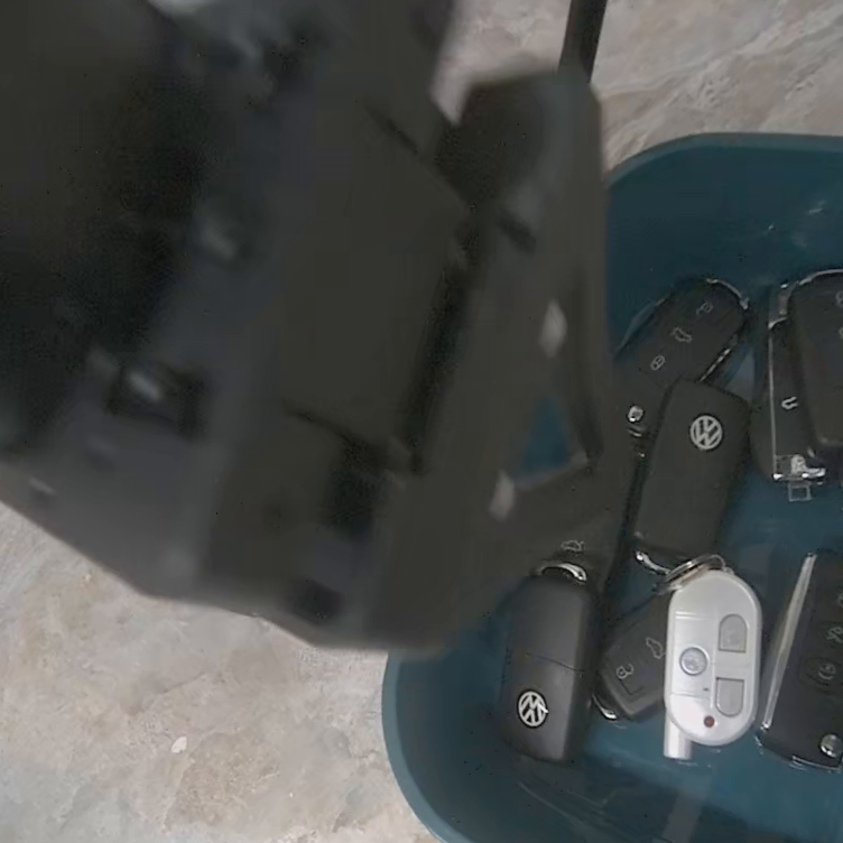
Operator: need width of the white remote
Reply in plain English.
Robot: Maybe 3 cm.
Operator: How far away from the viewer does the white remote sit? Reply in plain English.
Robot: 26 cm or so.
